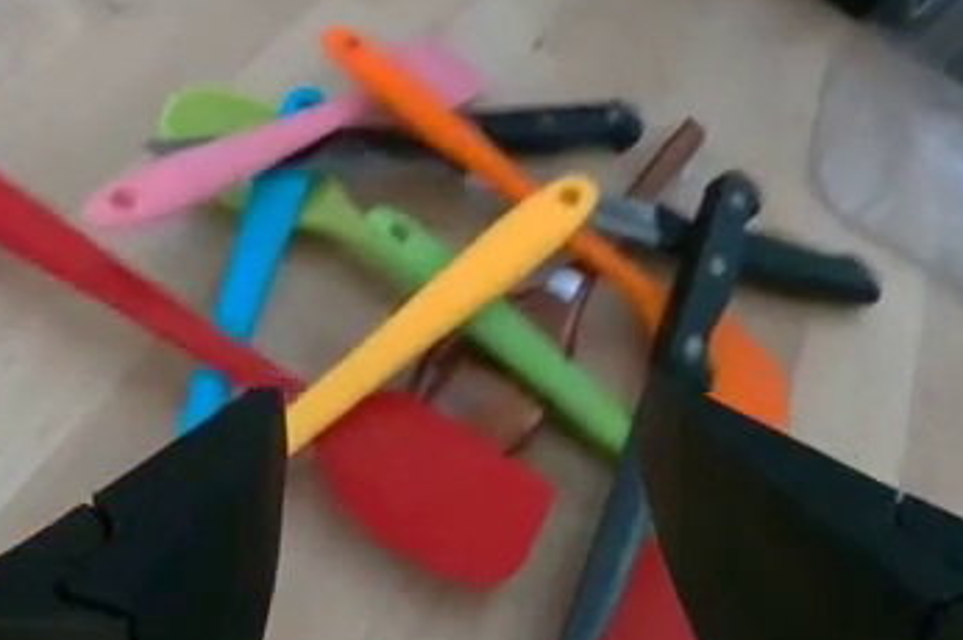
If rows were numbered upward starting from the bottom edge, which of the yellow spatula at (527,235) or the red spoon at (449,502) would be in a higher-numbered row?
the yellow spatula
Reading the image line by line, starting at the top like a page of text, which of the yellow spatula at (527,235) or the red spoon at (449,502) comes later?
the red spoon
